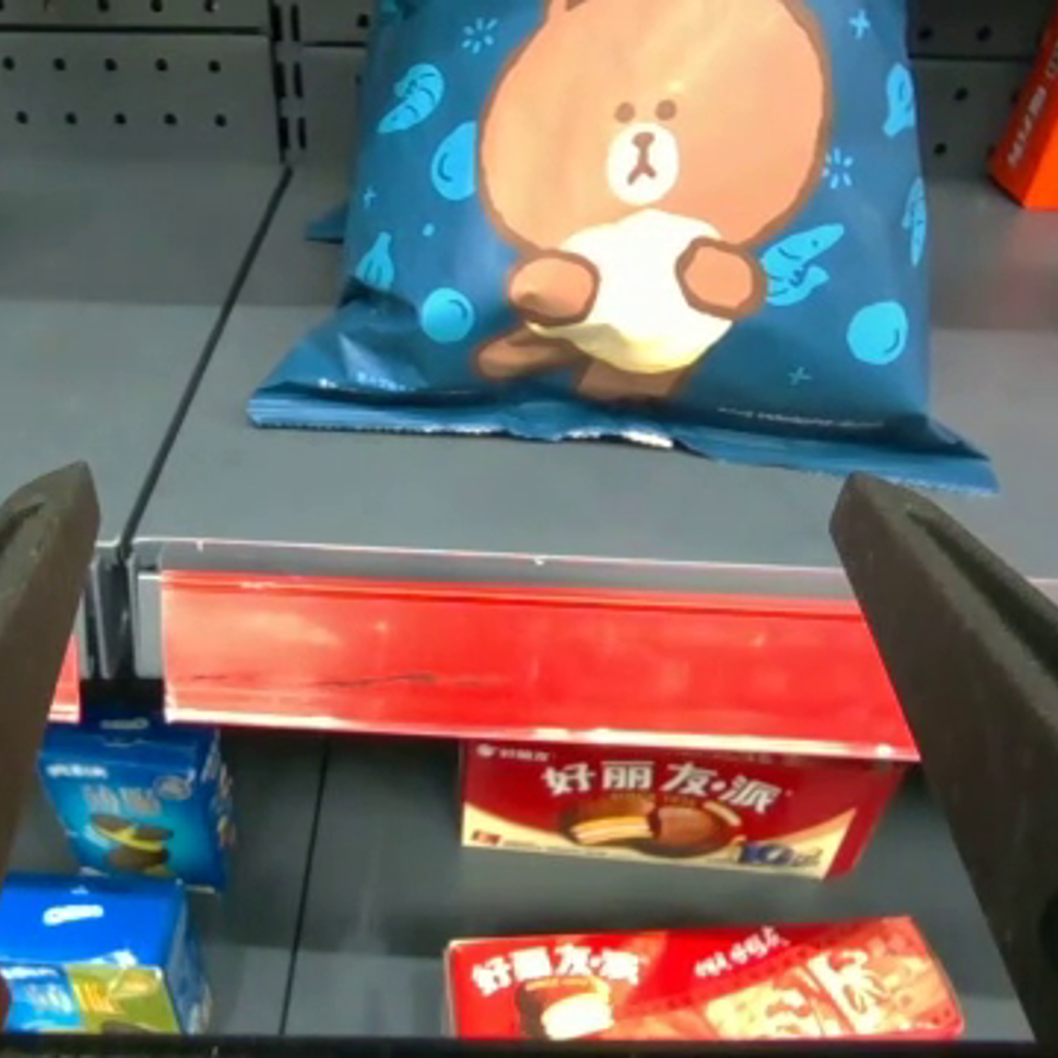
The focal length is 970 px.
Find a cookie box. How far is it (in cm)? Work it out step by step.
Position in the image: (745, 983)
Edge pixels: (448, 978), (944, 978)
Size in the image = 944 - 448 = 496 px
Actual size ≈ 24.2 cm
Depth = focal length × actual size / size in the image = 970 × 24.2 / 496 = 47.3 cm
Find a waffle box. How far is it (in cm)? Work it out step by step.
Position in the image: (706, 809)
Edge pixels: (464, 794), (877, 822)
Size in the image = √((877 - 464)² + (822 - 794)²) = 414 px
Actual size ≈ 25.4 cm
Depth = focal length × actual size / size in the image = 970 × 25.4 / 414 = 59.5 cm
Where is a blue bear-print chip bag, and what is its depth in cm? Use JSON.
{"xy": [633, 230], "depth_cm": 24.9}
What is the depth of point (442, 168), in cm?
26.1
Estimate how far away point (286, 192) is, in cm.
44.4
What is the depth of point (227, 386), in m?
0.31
